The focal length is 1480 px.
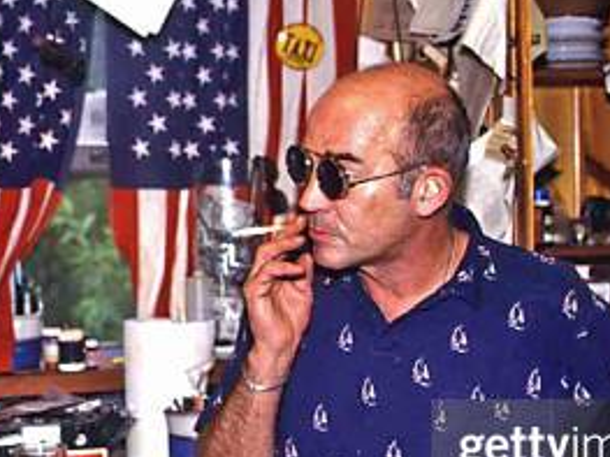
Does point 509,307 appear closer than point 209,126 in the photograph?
Yes

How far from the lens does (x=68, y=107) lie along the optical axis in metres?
3.35

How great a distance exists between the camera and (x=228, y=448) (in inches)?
95.5

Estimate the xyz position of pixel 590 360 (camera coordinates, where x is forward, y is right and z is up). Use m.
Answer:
(2.32, 0.45, -0.21)

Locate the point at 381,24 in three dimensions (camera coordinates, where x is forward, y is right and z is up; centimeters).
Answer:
(351, 18, 48)

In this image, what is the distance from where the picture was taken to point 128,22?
322 centimetres

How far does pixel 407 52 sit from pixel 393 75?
1.14 meters

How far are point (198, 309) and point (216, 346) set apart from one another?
0.14 meters

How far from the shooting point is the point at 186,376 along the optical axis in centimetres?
284

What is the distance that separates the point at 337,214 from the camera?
92.9 inches

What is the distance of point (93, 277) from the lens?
256 inches

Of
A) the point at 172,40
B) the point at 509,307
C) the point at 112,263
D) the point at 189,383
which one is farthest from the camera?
the point at 112,263

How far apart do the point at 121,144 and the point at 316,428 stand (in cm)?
124

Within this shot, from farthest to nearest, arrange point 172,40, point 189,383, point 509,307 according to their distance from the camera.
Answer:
point 172,40 > point 189,383 > point 509,307

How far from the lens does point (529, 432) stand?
2334mm

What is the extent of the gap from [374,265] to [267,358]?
0.74 ft

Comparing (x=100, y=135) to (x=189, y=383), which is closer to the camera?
(x=189, y=383)

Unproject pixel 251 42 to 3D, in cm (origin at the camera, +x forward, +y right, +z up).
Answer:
(348, -12, 43)

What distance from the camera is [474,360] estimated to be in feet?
7.63

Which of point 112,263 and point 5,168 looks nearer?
point 5,168

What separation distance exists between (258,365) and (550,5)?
4.72ft

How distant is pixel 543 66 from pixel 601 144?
0.33 meters

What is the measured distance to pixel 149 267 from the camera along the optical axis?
3.45 meters
